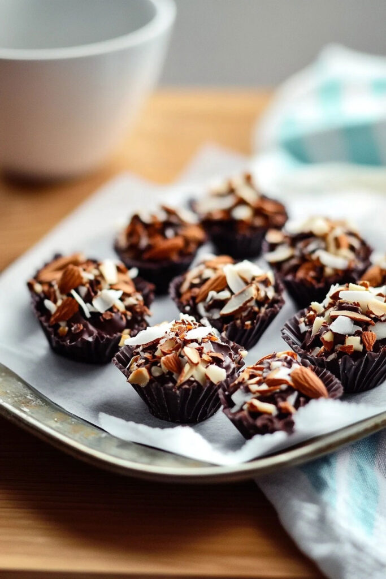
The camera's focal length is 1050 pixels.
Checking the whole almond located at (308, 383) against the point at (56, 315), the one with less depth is the whole almond located at (308, 383).
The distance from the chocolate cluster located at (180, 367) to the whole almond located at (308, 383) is 5.0cm.
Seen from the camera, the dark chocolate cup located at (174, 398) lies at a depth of 39.4cm.
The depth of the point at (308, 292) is 46.4cm.
